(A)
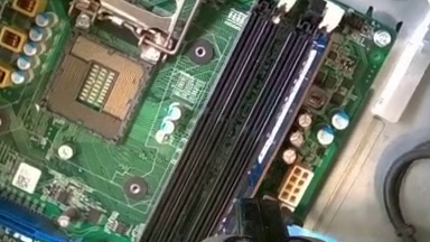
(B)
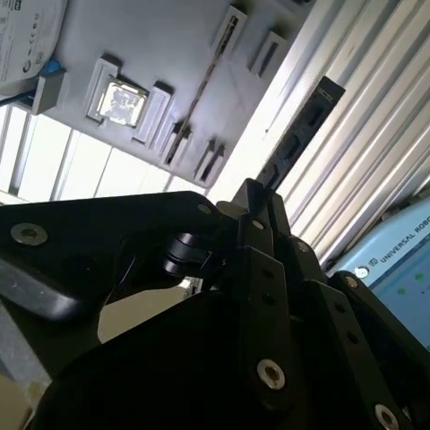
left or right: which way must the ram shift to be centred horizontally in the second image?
left
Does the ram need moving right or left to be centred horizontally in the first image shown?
left
